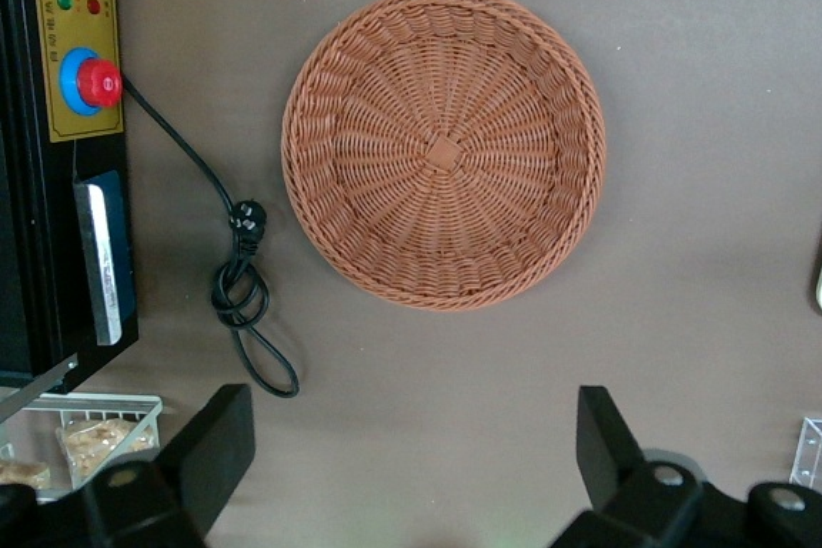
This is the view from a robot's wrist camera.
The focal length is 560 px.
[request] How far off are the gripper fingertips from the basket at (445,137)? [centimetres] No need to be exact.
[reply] 39 cm
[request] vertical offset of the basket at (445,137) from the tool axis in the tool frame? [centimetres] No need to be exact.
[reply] up: 7 cm
